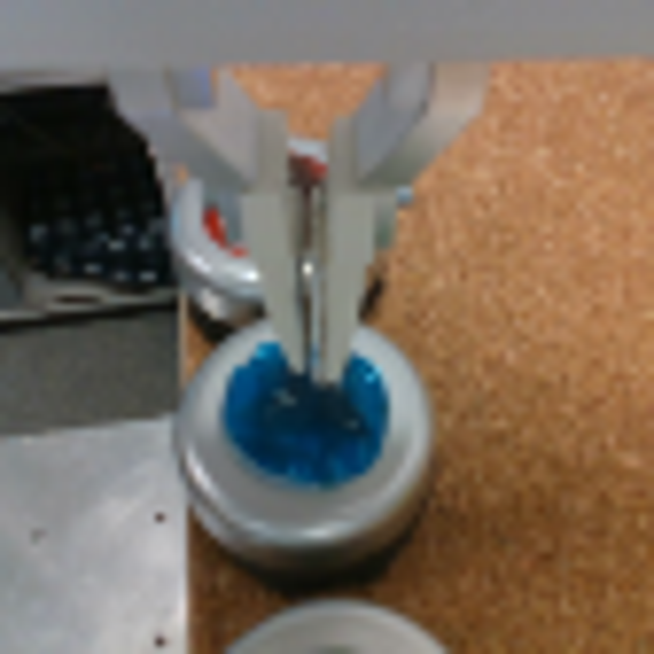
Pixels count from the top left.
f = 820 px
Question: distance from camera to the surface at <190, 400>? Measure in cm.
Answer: 21.3cm

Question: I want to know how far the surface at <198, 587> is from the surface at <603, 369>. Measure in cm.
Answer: 13.8cm

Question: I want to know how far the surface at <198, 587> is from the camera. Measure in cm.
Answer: 22.4cm

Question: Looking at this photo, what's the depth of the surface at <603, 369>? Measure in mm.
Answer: 257mm

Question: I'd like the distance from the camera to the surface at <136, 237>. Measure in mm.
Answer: 1770mm

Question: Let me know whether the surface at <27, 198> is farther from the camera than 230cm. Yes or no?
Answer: no

